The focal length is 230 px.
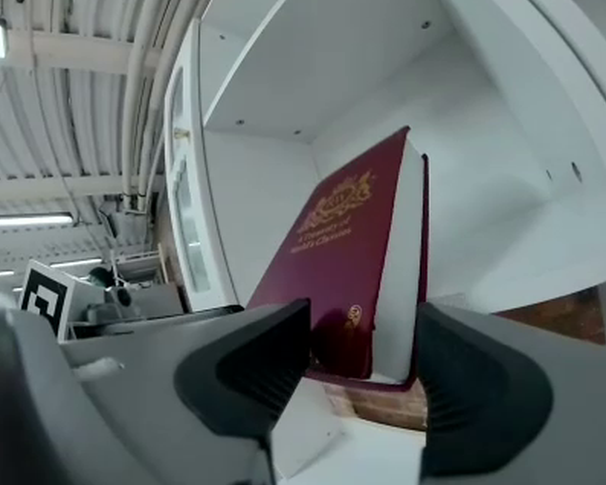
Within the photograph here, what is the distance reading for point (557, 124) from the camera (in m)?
0.07

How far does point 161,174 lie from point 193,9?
2.08 meters

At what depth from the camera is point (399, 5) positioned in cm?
17.2

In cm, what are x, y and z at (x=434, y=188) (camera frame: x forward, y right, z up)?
(30.9, 20.0, 7.9)

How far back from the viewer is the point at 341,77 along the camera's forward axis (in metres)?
0.30

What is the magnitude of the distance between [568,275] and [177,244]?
645 millimetres

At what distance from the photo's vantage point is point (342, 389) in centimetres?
74.0

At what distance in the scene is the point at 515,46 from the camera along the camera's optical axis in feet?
0.21

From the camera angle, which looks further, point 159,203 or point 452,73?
point 159,203

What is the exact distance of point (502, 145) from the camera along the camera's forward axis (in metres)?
0.21

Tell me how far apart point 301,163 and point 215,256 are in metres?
0.26

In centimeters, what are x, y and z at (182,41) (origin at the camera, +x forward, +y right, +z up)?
(89.8, -69.3, 96.2)

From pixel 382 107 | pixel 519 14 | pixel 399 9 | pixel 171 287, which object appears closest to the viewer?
pixel 519 14

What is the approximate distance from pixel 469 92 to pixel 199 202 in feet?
1.44

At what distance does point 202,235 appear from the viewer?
0.36 metres

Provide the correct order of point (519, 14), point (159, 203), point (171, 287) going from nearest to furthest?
point (519, 14) < point (171, 287) < point (159, 203)

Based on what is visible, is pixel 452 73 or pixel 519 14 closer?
pixel 519 14

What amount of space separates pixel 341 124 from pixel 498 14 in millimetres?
383

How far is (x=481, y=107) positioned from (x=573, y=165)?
0.21 m

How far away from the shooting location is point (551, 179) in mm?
154

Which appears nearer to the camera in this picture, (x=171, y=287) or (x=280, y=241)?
(x=280, y=241)

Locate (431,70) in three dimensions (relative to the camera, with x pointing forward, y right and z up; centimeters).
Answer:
(25.8, 19.1, 26.8)

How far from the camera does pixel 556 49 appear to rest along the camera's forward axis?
0.04 m
